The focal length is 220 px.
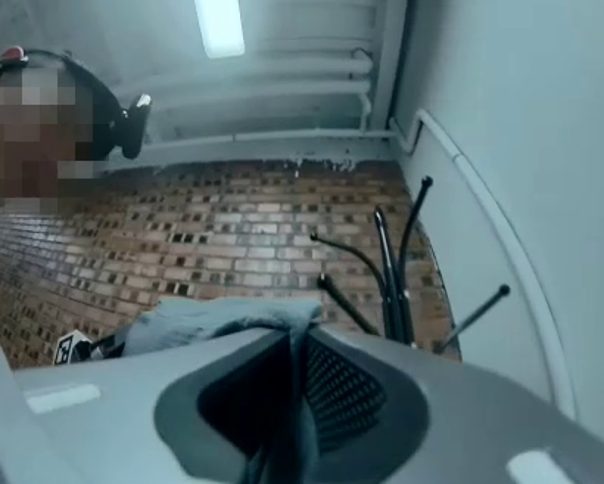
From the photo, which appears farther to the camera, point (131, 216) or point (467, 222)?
point (131, 216)

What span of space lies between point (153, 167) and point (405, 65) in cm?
169.5

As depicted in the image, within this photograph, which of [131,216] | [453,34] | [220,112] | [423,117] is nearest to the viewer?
[453,34]

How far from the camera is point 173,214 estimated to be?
41.47 inches

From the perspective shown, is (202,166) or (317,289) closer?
(317,289)

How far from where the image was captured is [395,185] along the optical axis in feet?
3.642

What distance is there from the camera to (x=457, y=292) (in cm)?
71.6

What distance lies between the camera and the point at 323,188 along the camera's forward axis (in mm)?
1113

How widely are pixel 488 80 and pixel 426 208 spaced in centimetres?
59.0

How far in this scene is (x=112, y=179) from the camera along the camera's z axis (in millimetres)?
1257

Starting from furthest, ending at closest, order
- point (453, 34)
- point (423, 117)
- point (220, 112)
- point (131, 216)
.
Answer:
point (220, 112)
point (131, 216)
point (423, 117)
point (453, 34)

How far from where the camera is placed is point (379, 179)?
114.2cm

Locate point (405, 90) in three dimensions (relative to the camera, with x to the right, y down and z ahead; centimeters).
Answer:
(58.1, -82.0, 99.5)

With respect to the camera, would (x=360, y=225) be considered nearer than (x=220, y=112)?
Yes

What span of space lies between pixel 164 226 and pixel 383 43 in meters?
1.495

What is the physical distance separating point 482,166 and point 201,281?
1.071 m

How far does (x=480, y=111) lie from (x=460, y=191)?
0.917 ft

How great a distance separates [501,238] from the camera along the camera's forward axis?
47.4 centimetres

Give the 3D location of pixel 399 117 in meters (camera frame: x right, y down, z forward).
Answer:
(0.587, -0.726, 1.132)

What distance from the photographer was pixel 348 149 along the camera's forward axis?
129.7 centimetres

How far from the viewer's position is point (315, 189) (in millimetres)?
1107

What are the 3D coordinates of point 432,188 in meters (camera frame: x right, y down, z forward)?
(0.570, -0.224, 0.870)

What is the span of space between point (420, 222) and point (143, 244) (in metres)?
1.336
